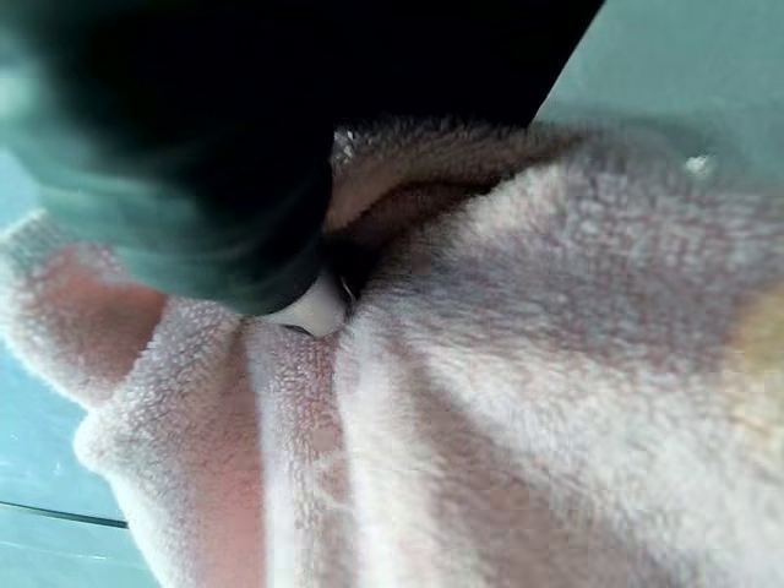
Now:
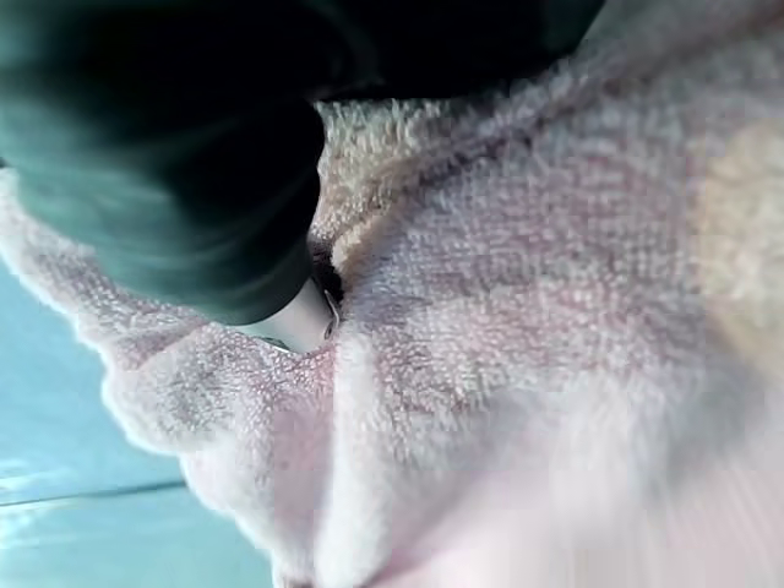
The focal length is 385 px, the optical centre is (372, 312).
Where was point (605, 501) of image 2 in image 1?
out of view
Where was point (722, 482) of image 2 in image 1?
out of view
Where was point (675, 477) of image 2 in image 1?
out of view
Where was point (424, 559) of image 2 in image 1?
out of view
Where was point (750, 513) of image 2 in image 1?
out of view
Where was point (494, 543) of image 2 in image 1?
out of view
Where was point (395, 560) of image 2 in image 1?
out of view
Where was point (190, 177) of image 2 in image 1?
on the gripper
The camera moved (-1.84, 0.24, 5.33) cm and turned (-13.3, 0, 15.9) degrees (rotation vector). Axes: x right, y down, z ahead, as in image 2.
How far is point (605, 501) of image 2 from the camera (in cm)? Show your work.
Same point in image 1: out of view, so can't triangulate
Estimated depth ≈ 14.9 cm
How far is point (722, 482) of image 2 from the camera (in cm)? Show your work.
Same point in image 1: out of view, so can't triangulate
Estimated depth ≈ 13.8 cm
